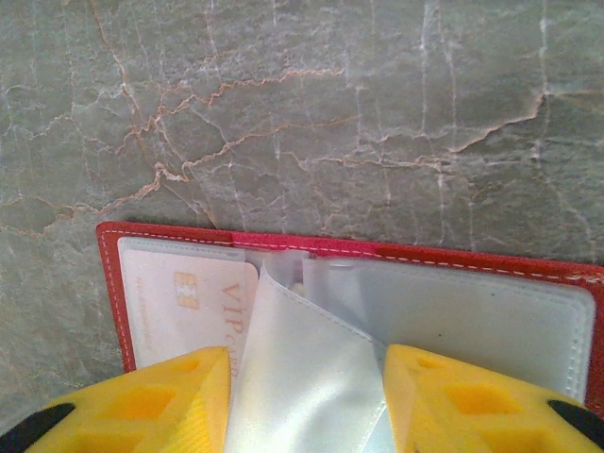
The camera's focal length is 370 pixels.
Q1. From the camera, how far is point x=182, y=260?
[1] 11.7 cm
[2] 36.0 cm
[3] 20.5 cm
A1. [1]

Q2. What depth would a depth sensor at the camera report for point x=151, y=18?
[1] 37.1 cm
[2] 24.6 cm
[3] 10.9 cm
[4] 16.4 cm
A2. [3]

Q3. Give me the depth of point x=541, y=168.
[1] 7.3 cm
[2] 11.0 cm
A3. [1]

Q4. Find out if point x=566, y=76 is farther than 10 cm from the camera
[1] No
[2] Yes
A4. [1]

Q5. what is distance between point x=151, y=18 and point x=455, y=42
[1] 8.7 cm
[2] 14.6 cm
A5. [1]

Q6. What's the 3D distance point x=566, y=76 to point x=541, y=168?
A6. 1.7 cm

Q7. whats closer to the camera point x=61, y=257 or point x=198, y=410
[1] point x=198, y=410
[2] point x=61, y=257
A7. [1]

